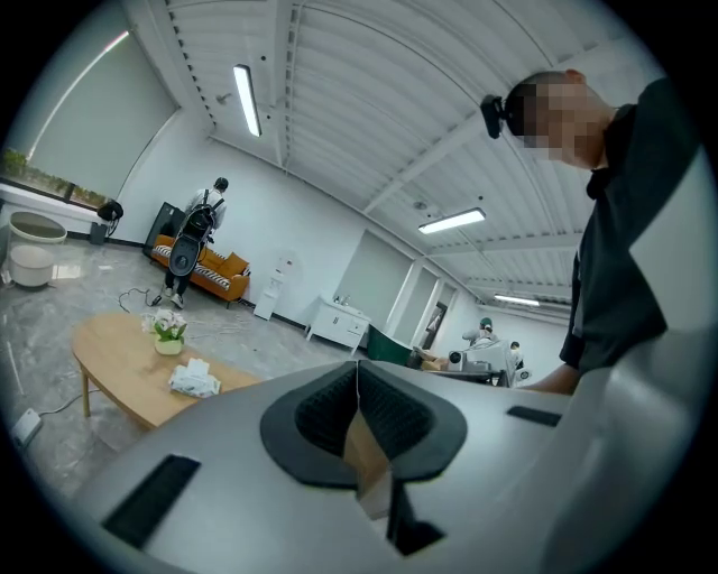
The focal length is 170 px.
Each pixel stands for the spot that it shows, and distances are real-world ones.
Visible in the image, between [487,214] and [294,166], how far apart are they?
352.3 cm

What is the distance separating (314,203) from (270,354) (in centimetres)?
290.6

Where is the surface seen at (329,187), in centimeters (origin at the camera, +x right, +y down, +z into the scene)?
(-55.9, -191.5, 313.4)

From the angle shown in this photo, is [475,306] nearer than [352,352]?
No

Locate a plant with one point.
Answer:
[169, 330]

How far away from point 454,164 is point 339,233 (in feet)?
8.078

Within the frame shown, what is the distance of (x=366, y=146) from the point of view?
1916 millimetres

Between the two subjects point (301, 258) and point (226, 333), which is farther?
point (301, 258)

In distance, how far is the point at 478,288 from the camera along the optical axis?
4472 mm

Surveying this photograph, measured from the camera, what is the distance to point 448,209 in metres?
2.401

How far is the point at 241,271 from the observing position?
9.010 feet

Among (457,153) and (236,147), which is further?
(236,147)

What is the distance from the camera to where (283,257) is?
2.903 m

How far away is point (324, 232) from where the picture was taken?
11.077ft

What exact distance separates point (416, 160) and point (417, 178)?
14.43 inches

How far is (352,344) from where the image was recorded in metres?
3.203

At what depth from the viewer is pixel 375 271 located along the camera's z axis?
12.743 ft

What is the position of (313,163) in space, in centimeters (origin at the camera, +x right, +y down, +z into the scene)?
(-79.6, -219.5, 268.0)
